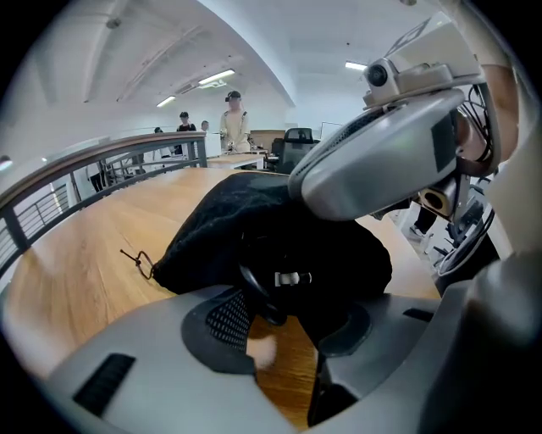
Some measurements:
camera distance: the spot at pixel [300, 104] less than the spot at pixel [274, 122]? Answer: yep
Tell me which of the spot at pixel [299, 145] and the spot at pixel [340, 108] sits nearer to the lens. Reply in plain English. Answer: Of the spot at pixel [299, 145] and the spot at pixel [340, 108], the camera is closer to the spot at pixel [299, 145].
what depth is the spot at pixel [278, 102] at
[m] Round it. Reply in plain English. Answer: The camera depth at the spot at pixel [278, 102] is 3.2 m.
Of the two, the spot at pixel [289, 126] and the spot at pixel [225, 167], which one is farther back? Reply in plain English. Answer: Out of the spot at pixel [289, 126] and the spot at pixel [225, 167], the one further from the camera is the spot at pixel [289, 126].
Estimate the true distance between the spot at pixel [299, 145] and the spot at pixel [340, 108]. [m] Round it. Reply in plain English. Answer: The segment joining the spot at pixel [299, 145] and the spot at pixel [340, 108] has a length of 3.1 m.
